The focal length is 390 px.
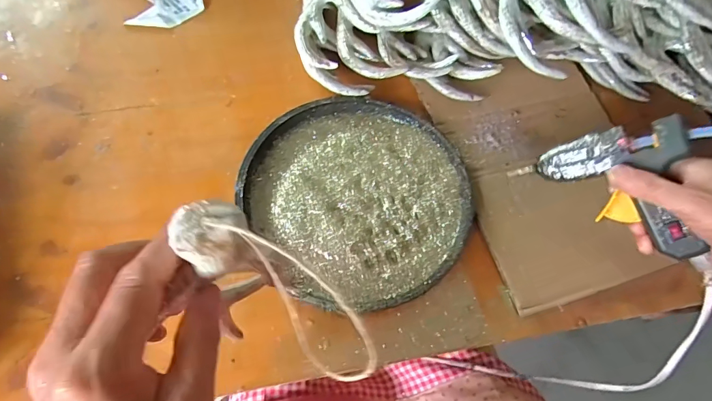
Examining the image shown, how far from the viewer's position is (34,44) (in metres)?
0.482

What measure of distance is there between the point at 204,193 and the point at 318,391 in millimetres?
248

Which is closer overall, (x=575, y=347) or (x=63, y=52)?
(x=63, y=52)

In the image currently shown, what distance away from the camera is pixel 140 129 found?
436 millimetres

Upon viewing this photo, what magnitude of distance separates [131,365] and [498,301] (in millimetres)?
316

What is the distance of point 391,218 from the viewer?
399mm

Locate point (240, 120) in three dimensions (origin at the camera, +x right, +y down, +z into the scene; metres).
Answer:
(-0.132, -0.092, 0.452)

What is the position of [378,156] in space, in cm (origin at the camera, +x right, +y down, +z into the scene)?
(2.5, -4.8, 42.8)

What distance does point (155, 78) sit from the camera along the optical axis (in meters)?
0.470

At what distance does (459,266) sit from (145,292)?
0.293 metres

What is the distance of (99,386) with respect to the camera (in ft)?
0.484

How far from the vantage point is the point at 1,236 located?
0.375 m

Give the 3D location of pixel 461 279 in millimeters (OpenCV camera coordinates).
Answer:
(103, 77, 384)

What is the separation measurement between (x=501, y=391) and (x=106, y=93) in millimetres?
549

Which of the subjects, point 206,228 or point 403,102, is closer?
point 206,228

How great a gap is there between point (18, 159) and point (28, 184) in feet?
0.117

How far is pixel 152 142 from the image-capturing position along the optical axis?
0.428 m

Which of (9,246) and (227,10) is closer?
(9,246)

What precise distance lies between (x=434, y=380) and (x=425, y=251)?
0.516 ft

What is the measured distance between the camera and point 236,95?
1.534 ft

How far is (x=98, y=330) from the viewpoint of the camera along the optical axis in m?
0.156

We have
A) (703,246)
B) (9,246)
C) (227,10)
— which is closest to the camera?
(703,246)

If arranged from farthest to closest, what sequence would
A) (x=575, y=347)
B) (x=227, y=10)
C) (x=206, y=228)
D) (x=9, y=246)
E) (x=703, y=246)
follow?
(x=575, y=347)
(x=227, y=10)
(x=9, y=246)
(x=703, y=246)
(x=206, y=228)
